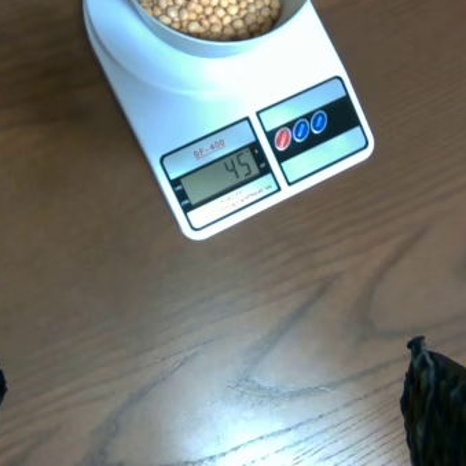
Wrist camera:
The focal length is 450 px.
In the gripper's forward direction, the gap from the tips to the display at pixel [233, 169] measures 21.6 cm.
Relative to my fingers, the display at pixel [233, 169] is on my right.
For alignment with the scale at pixel [248, 120], the direction of travel is right.
Counting only the direction the gripper points, the scale at pixel [248, 120] is ahead of the jaw tips by 23.1 cm.
